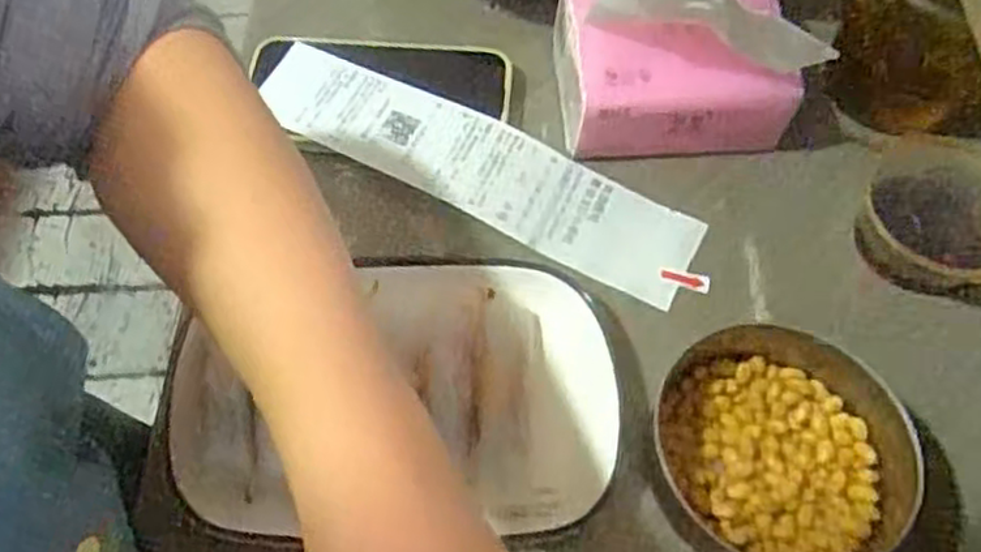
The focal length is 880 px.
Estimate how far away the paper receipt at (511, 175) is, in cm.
47.0
